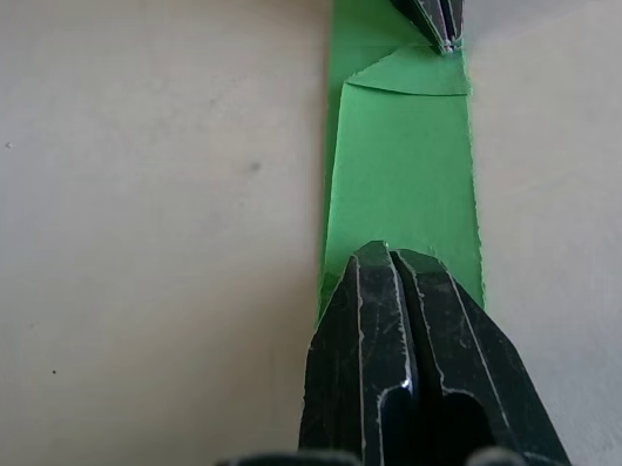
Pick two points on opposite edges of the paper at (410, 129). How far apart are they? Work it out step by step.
Actual span ≈ 3.6 cm
Edge pixels: (328, 126), (469, 132)
Span in pixels = √((469 − 328)² + (132 − 126)²) = 141 px
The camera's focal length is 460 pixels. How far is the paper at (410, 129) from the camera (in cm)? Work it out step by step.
Depth = focal length × actual span ÷ span in pixels = 460 × 3.6 ÷ 141 = 11.7 cm
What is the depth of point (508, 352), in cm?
6.5
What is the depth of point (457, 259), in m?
0.10
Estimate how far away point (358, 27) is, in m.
0.14
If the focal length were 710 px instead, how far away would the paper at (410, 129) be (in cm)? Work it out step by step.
Depth = focal length × actual span ÷ span in pixels = 710 × 3.6 ÷ 141 = 18.1 cm
